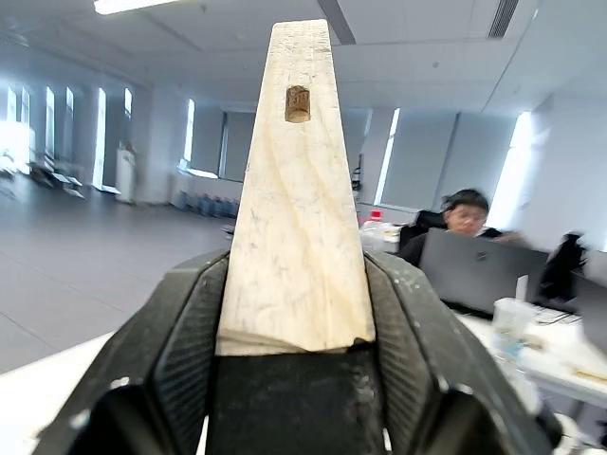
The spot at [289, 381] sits 69 millimeters from the camera.
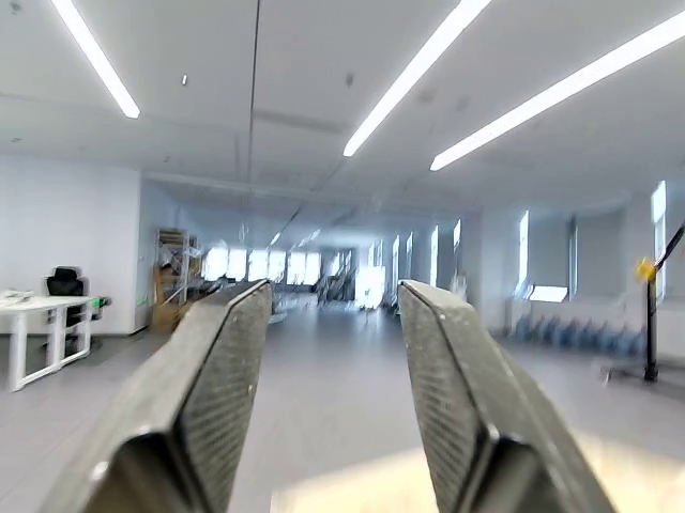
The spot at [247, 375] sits 77 millimeters from the camera.
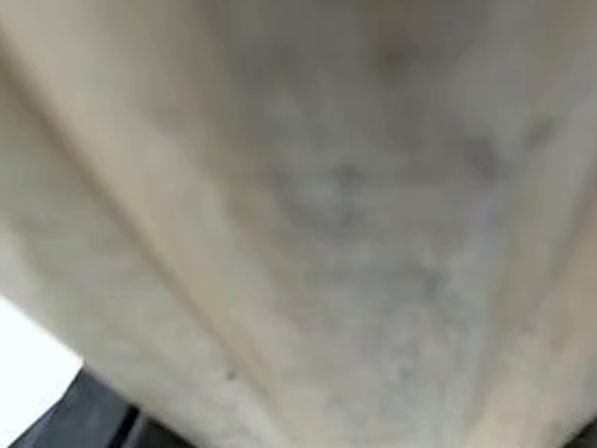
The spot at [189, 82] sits 37 millimeters from the camera.
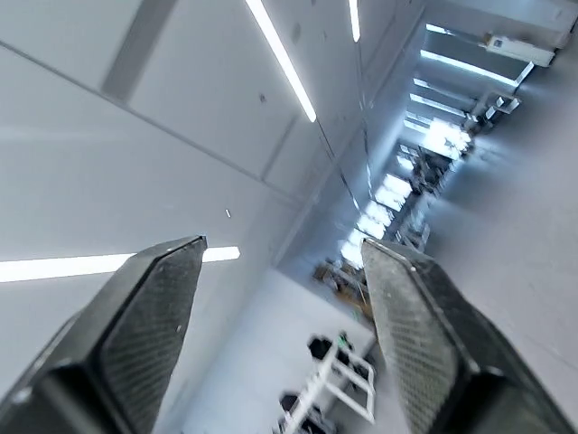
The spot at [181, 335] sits 84 millimeters from the camera.
